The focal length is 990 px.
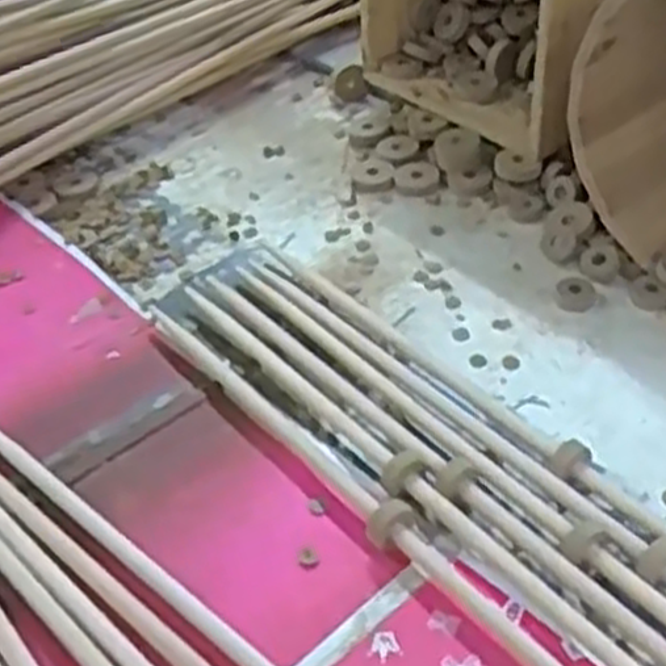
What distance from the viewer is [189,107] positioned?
2.866 ft

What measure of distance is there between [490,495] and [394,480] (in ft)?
0.165

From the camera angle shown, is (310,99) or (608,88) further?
(310,99)

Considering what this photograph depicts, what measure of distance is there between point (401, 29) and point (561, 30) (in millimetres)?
200

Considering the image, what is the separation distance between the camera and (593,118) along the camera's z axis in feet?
2.038

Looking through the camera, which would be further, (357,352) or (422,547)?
(357,352)

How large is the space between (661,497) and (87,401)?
1.107ft

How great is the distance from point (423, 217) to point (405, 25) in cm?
19.4

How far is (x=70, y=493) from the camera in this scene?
561 millimetres

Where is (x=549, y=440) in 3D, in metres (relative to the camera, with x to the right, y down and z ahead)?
(0.120, 0.060, 0.552)

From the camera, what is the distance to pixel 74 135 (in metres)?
0.807

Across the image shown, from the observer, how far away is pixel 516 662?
1.514 ft

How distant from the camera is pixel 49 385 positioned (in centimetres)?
63.1

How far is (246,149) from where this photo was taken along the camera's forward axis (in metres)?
0.816

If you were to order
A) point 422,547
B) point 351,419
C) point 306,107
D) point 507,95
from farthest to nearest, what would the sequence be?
1. point 306,107
2. point 507,95
3. point 351,419
4. point 422,547

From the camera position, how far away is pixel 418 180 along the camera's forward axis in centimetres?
74.6

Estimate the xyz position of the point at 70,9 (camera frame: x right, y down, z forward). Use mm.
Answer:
(-220, -270, 826)

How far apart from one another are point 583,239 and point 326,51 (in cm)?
36.7

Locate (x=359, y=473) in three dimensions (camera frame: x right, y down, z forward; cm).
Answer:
(1.5, 7.7, 55.5)

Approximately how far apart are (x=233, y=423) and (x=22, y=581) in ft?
0.478

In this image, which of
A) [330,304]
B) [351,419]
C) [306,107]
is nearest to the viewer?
[351,419]

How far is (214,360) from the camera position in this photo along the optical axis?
0.633 m

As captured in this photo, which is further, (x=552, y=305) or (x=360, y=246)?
(x=360, y=246)
